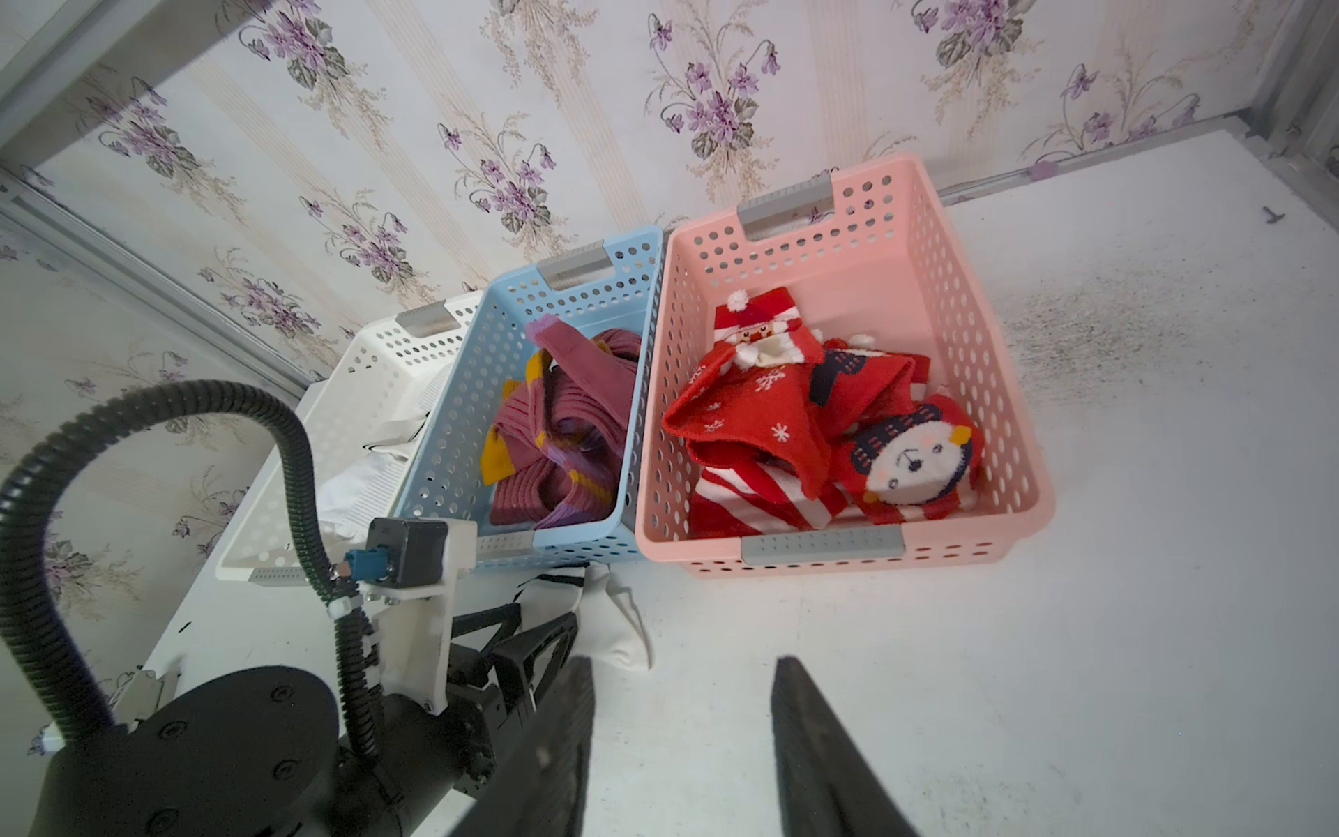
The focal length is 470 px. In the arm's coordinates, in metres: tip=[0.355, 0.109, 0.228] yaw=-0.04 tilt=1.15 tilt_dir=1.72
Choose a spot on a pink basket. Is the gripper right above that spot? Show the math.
Pink basket: at (876, 274)
Going straight down, the gripper lands at: (828, 755)
Error right in the picture ≈ 0.106 m
Error up in the picture ≈ 0.332 m
Picture right, in the arm's axes = (cos(yaw), sin(yaw)) = (cos(-0.04), sin(-0.04)) = (0.999, -0.040)
Picture up, in the arm's axes = (-sin(yaw), cos(yaw)) = (0.040, 0.999)
Move = error right · picture right + error up · picture up = 0.106 · (0.999, -0.040) + 0.332 · (0.040, 0.999) = (0.119, 0.327) m
New position = tip + move = (0.355, 0.109) + (0.119, 0.327) = (0.474, 0.436) m
Length of the move = √(0.119² + 0.327²) = 0.348 m
Lined up (within 0.02 m)? 0.348 ≥ 0.02, so no
